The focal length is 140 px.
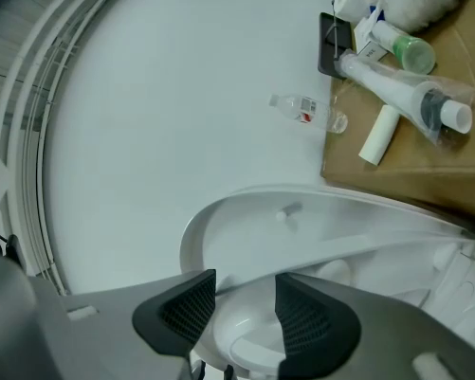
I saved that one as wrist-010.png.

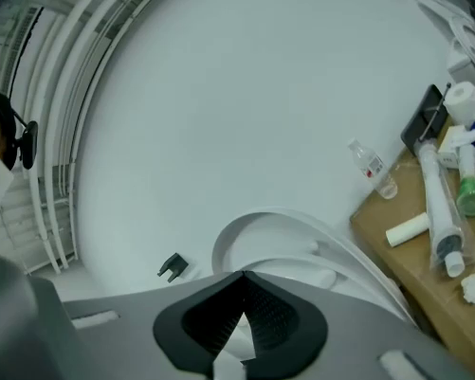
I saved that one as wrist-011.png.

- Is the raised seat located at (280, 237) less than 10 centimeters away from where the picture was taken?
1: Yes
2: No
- 2
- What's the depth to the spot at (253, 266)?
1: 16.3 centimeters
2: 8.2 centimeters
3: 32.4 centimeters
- 3
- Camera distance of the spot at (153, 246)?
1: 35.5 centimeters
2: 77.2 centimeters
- 2
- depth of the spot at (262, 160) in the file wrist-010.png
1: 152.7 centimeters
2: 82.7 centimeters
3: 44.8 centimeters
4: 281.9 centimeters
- 3
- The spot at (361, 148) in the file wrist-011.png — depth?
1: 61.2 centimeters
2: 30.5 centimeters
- 2
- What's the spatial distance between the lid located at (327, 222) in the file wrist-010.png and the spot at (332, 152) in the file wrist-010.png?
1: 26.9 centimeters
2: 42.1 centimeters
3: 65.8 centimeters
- 1
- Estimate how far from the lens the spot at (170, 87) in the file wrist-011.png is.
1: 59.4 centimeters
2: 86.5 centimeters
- 1
